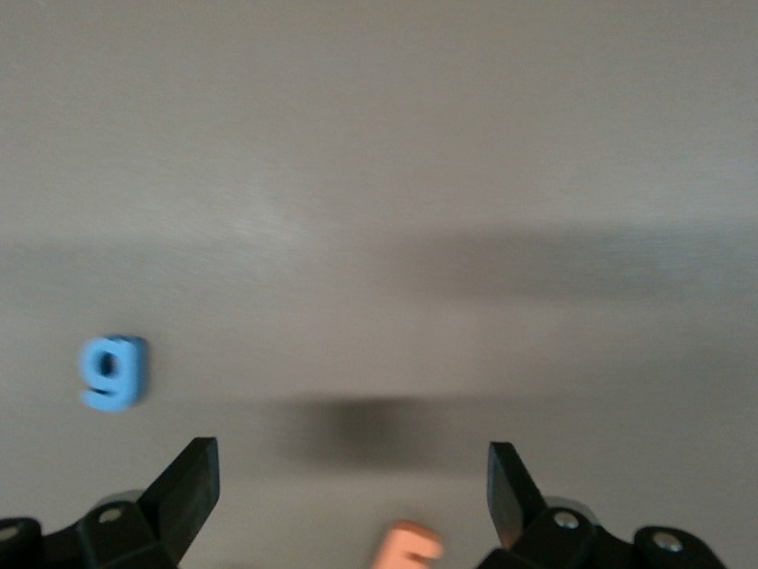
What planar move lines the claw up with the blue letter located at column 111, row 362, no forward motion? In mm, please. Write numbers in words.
one hundred fourteen millimetres to the left and twenty-five millimetres up
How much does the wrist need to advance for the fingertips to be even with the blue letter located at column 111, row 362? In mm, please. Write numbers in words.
forty-six millimetres
